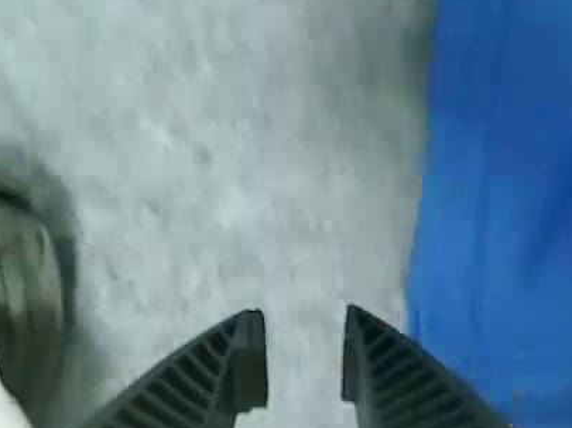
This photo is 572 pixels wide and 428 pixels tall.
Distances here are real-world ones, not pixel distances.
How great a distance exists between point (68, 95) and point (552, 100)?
151mm

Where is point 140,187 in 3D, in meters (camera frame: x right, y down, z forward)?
(-0.047, -0.009, 0.209)

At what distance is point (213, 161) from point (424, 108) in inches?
2.69

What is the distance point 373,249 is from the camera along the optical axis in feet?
0.662

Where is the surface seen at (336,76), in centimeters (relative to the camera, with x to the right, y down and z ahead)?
(1.6, -4.2, 19.8)

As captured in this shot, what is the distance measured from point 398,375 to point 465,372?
103mm

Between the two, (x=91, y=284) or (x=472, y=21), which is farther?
(x=91, y=284)

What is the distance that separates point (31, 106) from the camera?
0.689ft

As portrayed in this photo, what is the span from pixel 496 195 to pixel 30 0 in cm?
15.9

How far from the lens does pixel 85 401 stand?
0.715 feet

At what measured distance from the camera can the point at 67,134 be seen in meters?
0.210

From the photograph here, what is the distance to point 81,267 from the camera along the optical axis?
21.4cm

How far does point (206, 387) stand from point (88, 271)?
0.117 metres

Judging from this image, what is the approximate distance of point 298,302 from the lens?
0.676 ft

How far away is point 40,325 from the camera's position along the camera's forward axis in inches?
8.18

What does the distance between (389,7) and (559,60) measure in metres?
0.053

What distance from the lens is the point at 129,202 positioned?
0.688 ft

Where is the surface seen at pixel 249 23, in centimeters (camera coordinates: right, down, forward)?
(-1.1, -5.9, 19.9)

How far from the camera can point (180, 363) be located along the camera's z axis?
0.367ft
